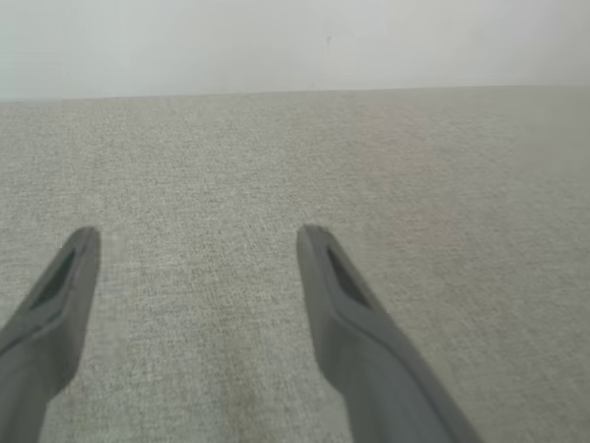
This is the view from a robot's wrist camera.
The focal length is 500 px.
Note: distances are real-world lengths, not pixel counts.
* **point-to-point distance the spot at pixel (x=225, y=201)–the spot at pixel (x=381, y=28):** 40 cm
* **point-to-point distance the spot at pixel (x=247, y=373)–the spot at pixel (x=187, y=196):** 9 cm
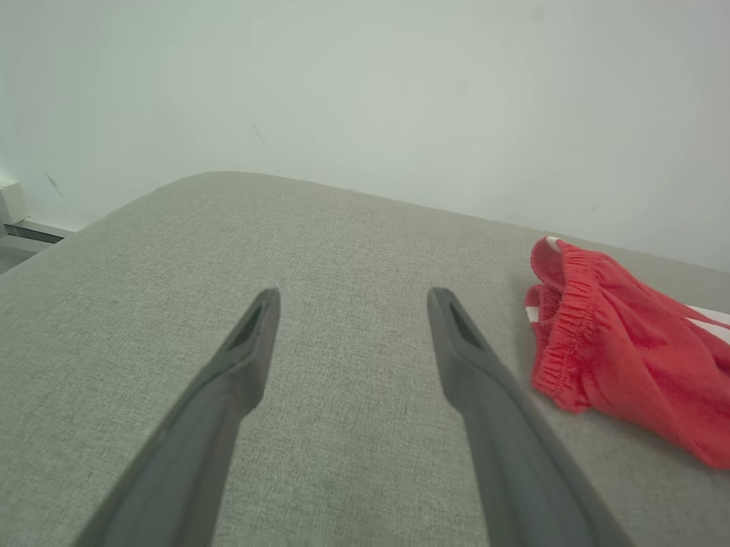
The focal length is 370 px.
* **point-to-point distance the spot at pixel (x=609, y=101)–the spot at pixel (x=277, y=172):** 54 cm
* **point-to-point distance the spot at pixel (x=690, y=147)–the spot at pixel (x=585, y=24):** 25 cm
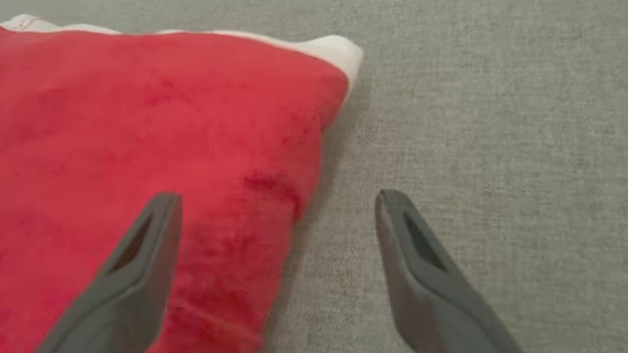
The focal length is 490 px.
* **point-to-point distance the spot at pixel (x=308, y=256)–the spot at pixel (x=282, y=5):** 15 cm
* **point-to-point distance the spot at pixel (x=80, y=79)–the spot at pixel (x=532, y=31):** 16 cm
